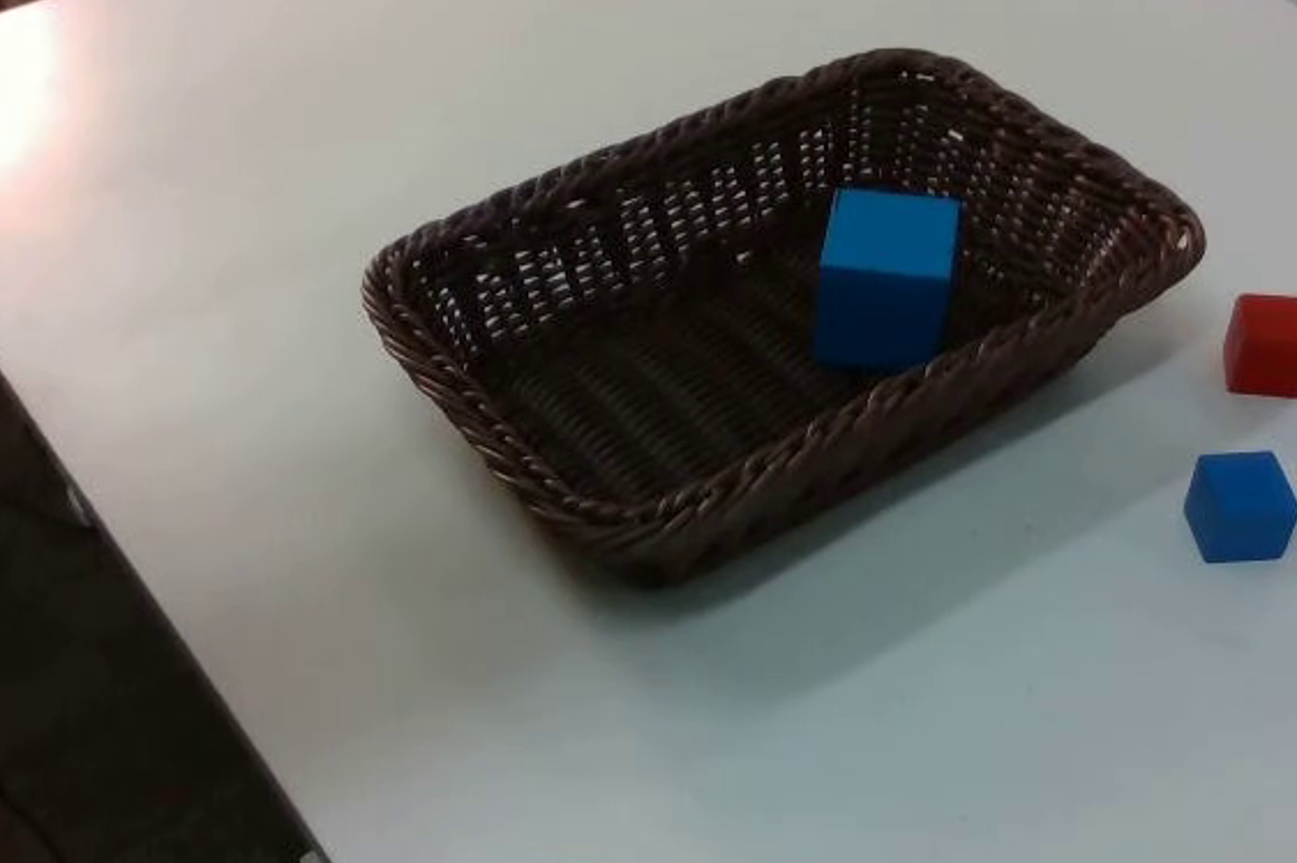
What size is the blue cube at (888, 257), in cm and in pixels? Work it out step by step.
Real size ~ 6.8 cm
Edges: (878, 366), (895, 194)
Apparent size = sqrt((895 - 878)**2 + (366 - 194)**2) = 173 px
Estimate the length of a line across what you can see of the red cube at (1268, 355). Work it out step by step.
Real size ~ 3.9 cm
Edges: (1265, 393), (1274, 296)
Apparent size = sqrt((1274 - 1265)**2 + (393 - 296)**2) = 97 px
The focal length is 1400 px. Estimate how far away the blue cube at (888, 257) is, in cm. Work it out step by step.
Distance = focal length * real size / apparent size = 1400 * 6.8 / 173 = 55.0 cm
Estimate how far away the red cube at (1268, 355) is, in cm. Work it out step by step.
Distance = focal length * real size / apparent size = 1400 * 3.9 / 97 = 56.3 cm
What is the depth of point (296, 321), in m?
0.625
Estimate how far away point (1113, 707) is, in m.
0.475
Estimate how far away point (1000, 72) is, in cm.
76.1
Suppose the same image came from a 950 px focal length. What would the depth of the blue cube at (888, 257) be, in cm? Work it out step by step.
Distance = focal length * real size / apparent size = 950 * 6.8 / 173 = 37.3 cm
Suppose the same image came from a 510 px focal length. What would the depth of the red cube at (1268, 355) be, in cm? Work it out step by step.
Distance = focal length * real size / apparent size = 510 * 3.9 / 97 = 20.5 cm
